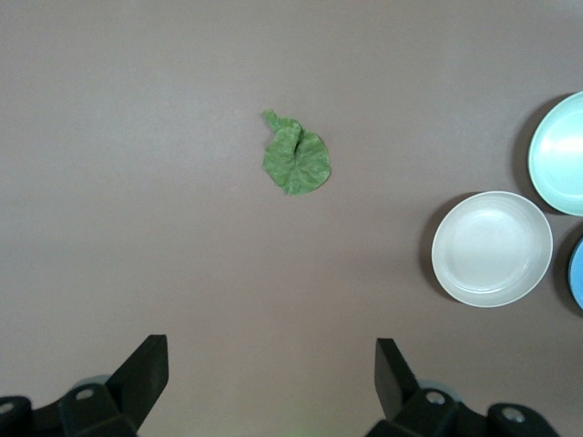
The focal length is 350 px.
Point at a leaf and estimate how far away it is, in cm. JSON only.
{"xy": [296, 159], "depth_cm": 58.7}
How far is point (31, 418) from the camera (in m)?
0.10
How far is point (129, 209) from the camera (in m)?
0.61
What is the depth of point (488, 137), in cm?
57.6
